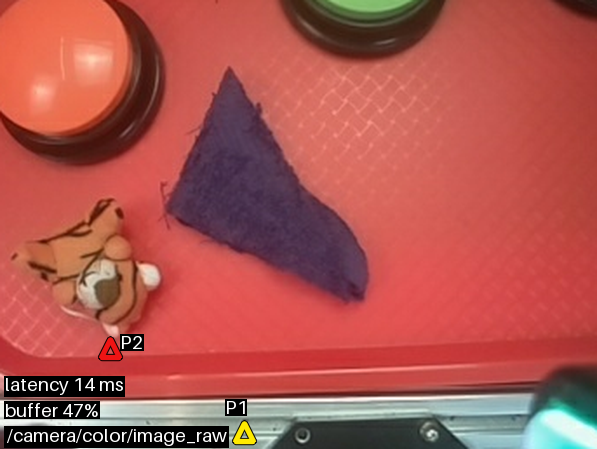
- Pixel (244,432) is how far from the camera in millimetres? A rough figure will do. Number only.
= 277
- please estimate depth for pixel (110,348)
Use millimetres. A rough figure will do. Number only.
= 287
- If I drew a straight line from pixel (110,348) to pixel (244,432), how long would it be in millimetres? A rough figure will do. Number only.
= 79
